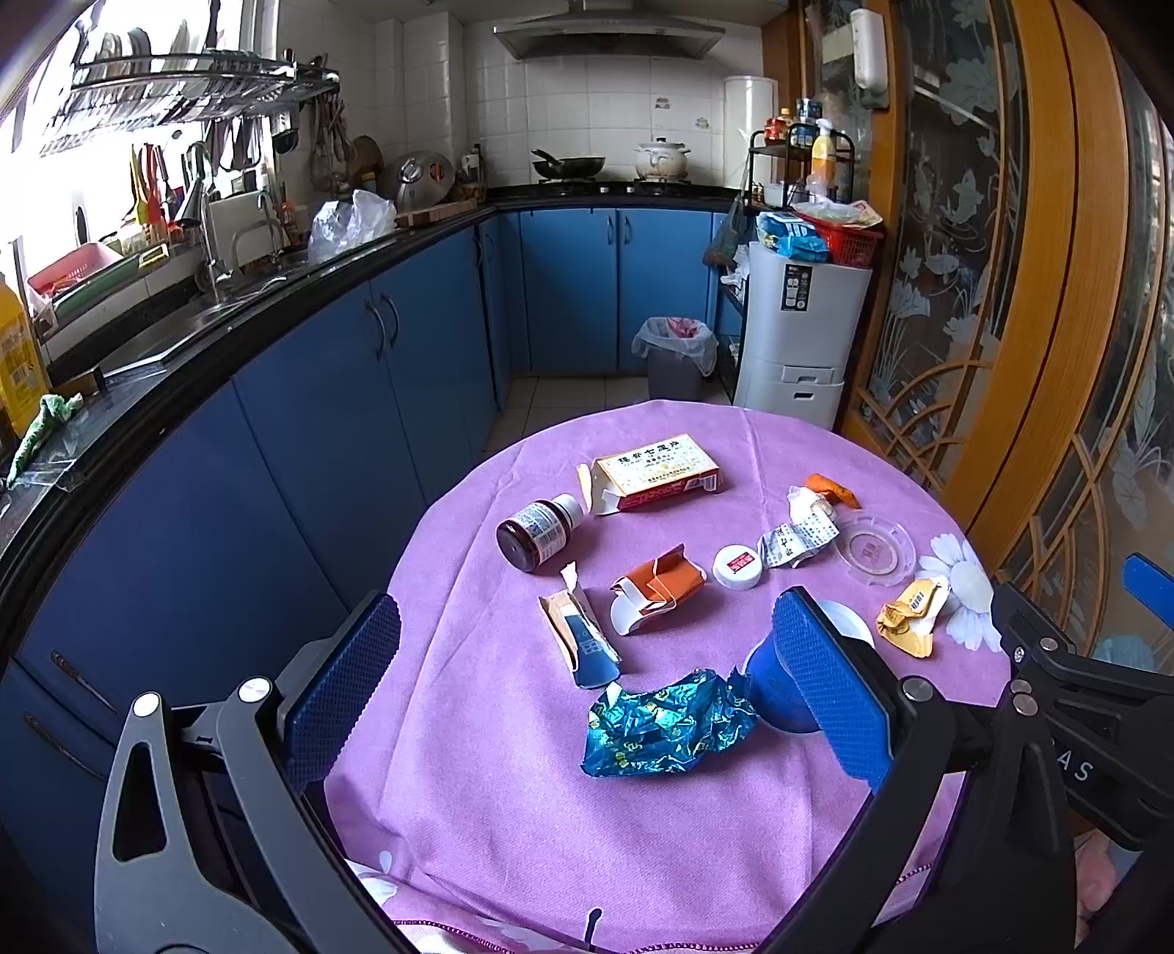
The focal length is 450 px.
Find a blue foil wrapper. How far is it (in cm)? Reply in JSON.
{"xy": [662, 730], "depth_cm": 22.8}
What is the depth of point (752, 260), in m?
1.116
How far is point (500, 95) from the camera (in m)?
1.521
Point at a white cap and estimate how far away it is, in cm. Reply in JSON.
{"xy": [735, 564], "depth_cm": 33.9}
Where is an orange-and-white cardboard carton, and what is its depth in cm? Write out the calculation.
Position in the image: (666, 468)
Edges: (581, 488), (712, 459)
Apparent size = sqrt((712 - 581)^2 + (488 - 459)^2) = 134 px
True size ≈ 12.7 cm
Distance from the camera = focal length * true size / apparent size = 450 * 12.7 / 134 = 42.6 cm
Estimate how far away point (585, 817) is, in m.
0.201
